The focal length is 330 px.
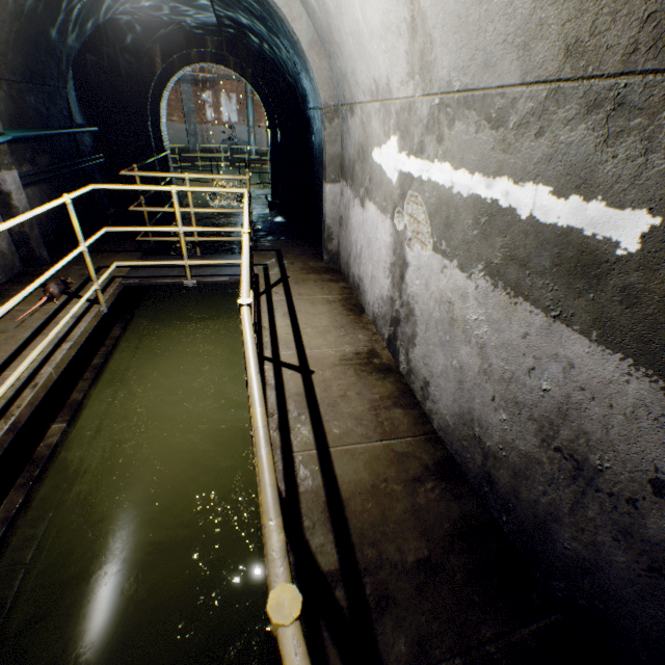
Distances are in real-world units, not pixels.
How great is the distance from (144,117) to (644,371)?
12389 mm

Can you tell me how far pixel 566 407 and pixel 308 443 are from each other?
1.66 meters

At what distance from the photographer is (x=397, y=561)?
186 cm

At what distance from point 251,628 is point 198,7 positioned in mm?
9506

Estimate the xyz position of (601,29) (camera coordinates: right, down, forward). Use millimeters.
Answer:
(910, -1027, 1127)

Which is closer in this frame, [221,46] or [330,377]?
[330,377]

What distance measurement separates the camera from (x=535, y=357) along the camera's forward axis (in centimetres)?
168

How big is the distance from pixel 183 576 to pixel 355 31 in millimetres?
4833

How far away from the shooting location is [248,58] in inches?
369

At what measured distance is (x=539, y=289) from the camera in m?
1.61

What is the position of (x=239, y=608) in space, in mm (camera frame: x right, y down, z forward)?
(-679, 2014, 2428)

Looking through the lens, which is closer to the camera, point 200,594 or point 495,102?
point 495,102

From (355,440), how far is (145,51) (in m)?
11.3

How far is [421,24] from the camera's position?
206 centimetres

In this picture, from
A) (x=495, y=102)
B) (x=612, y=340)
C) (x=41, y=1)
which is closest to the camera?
(x=612, y=340)

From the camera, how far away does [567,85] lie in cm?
129

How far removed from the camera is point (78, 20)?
5402mm

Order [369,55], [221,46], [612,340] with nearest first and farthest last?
[612,340]
[369,55]
[221,46]

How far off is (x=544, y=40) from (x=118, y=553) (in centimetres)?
413

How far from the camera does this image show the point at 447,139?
215 centimetres

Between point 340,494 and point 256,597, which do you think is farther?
point 256,597

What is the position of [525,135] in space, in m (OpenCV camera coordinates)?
(0.89, -0.91, 1.54)

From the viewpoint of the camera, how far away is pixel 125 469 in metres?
3.30
